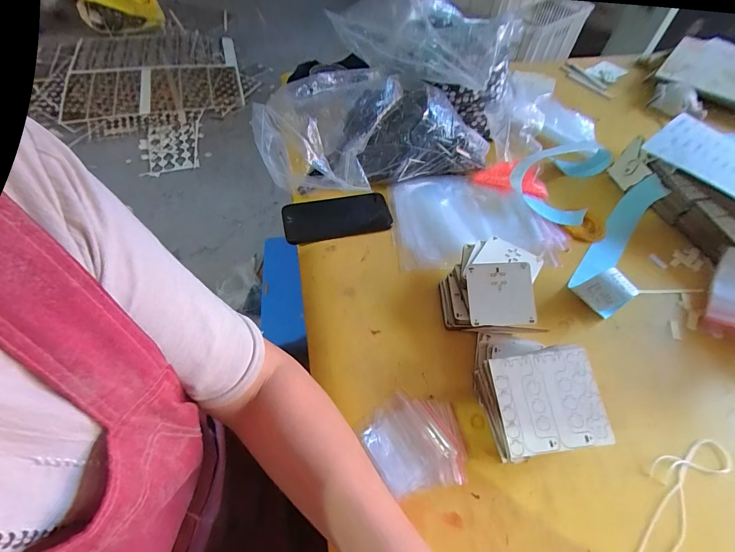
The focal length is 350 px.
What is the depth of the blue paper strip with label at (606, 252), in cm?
51.2
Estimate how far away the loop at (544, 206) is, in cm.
58.7
